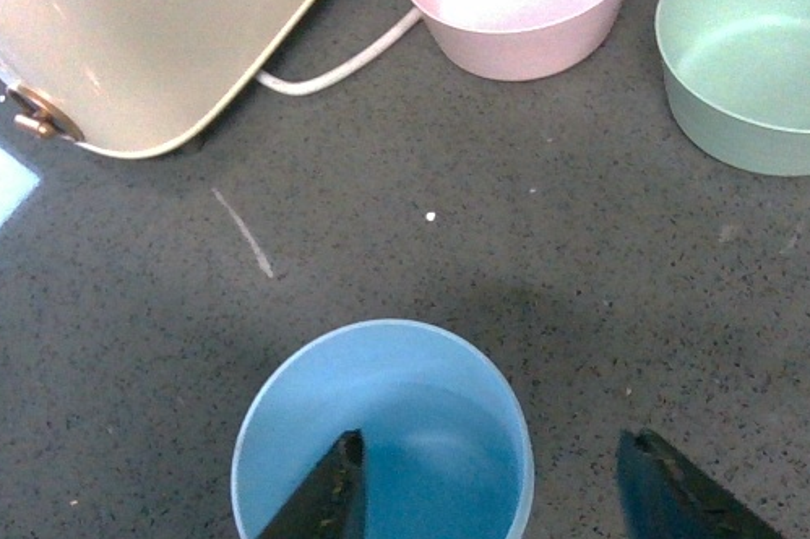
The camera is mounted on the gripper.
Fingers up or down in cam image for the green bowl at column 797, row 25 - up
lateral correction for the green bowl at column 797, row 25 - right
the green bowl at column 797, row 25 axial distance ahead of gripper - 0.251 meters
